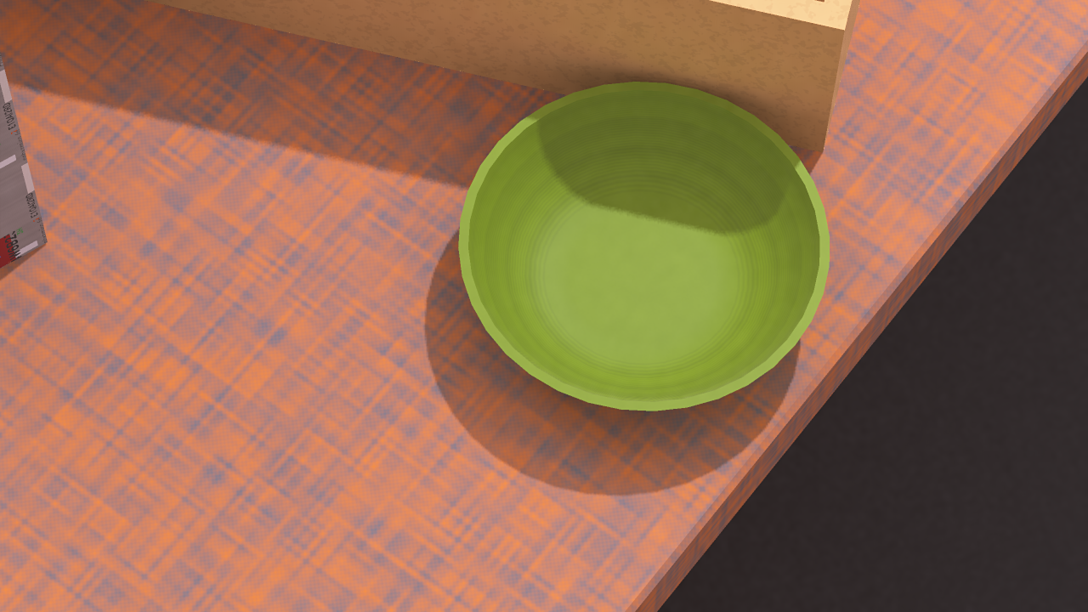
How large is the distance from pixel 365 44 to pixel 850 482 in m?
0.82

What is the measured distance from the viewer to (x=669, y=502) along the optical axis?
40.77 inches

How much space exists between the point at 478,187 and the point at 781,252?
0.10 metres

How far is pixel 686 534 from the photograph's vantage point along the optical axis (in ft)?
3.38

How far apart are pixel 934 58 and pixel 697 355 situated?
13.5 cm

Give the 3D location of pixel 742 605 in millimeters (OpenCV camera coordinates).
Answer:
(106, 160, 1837)

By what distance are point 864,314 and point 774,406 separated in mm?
43

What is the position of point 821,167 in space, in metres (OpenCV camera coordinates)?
(0.088, -0.044, 1.088)

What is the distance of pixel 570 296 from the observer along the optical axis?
106.2cm

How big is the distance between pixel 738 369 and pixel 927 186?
9.7 cm

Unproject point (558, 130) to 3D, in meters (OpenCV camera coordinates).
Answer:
(0.005, -0.055, 1.070)

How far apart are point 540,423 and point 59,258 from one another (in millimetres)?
160

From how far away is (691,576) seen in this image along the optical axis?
1.84m

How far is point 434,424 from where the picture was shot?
1046 mm

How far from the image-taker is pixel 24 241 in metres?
1.06

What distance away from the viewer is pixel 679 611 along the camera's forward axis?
1.83 m

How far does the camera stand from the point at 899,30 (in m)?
1.11

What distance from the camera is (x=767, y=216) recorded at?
3.499 ft
